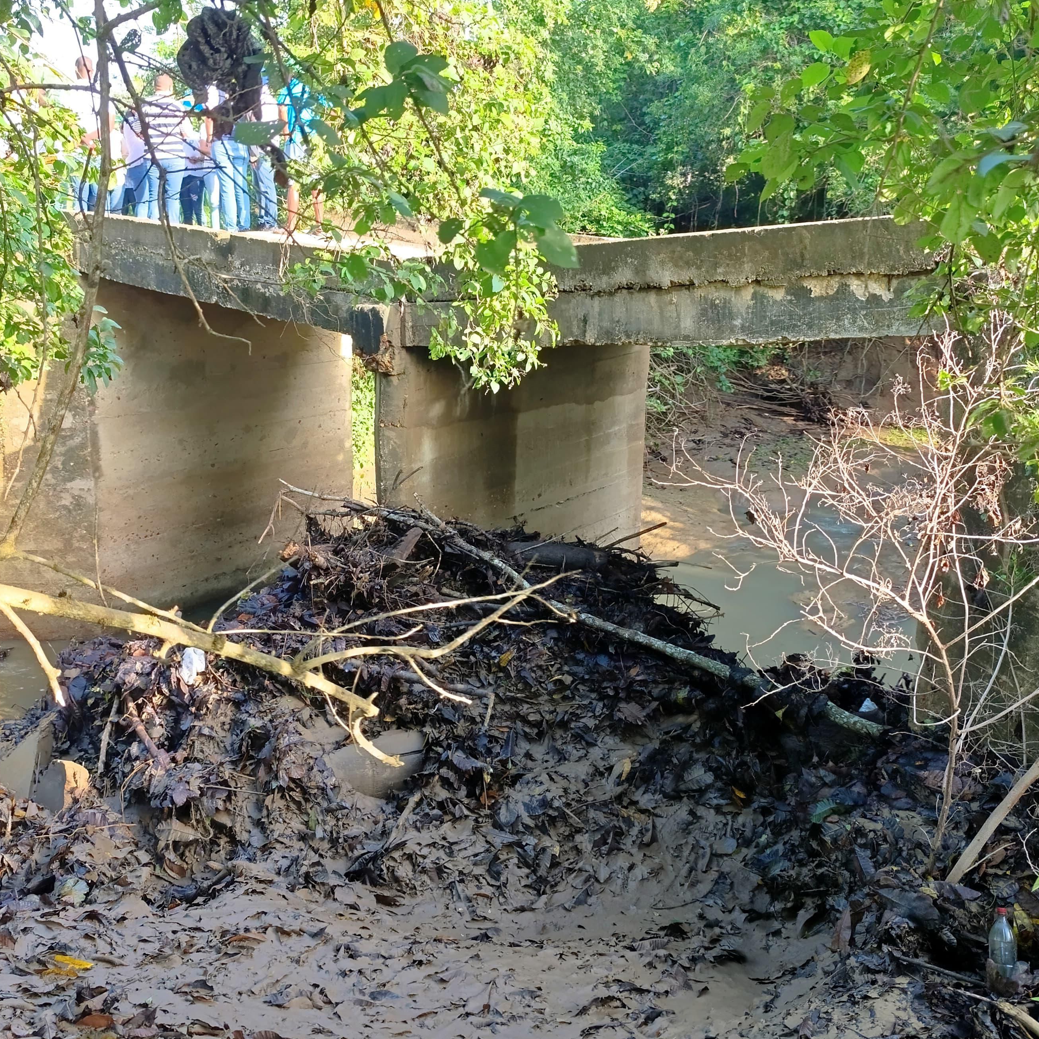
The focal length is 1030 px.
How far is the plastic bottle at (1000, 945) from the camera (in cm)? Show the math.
Edge pixels: (1002, 906), (1002, 996)
Real size ≈ 32.4 cm
Size in the image = 996 - 906 = 90 px
Depth = focal length × real size / size in the image = 1030 × 32.4 / 90 = 370.8 cm
